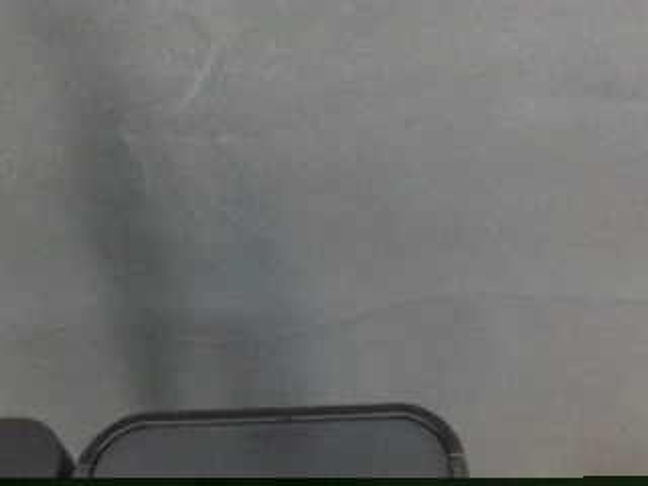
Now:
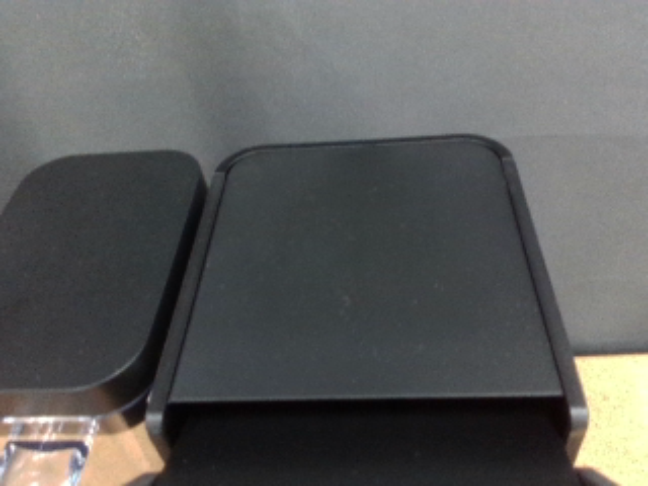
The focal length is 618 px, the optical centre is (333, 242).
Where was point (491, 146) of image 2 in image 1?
[437, 431]
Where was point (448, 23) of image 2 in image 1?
[390, 186]
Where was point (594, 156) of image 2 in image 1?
[551, 315]
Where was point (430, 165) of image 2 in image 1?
[359, 459]
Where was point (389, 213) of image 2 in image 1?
out of view
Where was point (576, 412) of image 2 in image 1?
out of view
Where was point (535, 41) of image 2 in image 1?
[487, 203]
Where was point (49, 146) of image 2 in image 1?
out of view
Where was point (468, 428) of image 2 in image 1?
out of view
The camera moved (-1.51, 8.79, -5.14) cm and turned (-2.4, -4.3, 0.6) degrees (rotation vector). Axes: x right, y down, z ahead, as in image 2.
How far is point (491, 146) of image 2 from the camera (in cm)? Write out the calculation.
In image 1: (437, 431)
Lens distortion: small
With the camera's turn undone = (437, 431) rotated by (2.4, 4.3, -0.6) degrees = (486, 404)
Disparity in y = 404 - 146 = 258 px
Pixels from centre = 404 - 242 = 162 px
Depth = (focal length × move down - pixels from centre × move ahead) / disparity = (618 × 8.79 - 162 × (-5.14)) / 258 = (5432.22 - (-832.68)) / 258 = 6264.9 / 258 = 24.3 cm
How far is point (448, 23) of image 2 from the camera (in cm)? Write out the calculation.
In image 1: (390, 186)
Lens distortion: small
With the camera's turn undone = (390, 186) rotated by (2.4, 4.3, -0.6) degrees = (437, 158)
Disparity in y = 158 - 23 = 135 px
Pixels from centre = 158 - 242 = -84 px
Depth = (focal length × move down - pixels from centre × move ahead) / disparity = (618 × 8.79 - (-84) × (-5.14)) / 135 = (5432.22 - 431.76) / 135 = 5000.46 / 135 = 37.0 cm
